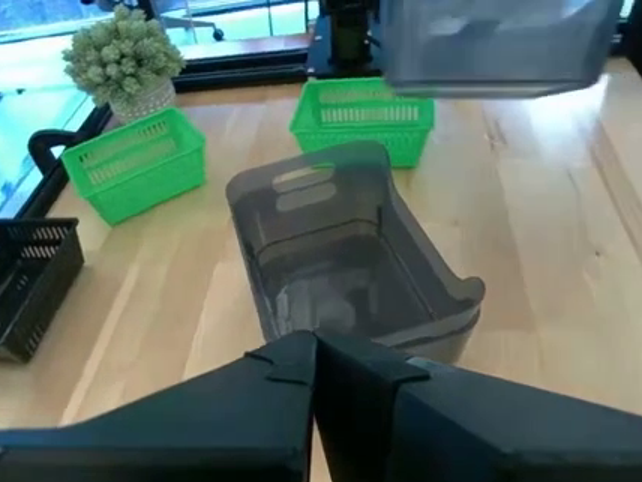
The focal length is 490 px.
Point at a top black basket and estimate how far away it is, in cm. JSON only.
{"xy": [351, 275], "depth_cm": 44.9}
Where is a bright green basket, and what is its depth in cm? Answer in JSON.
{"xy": [351, 110], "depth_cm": 61.8}
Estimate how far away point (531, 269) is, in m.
0.420
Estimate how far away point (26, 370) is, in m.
0.431
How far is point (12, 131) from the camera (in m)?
3.189
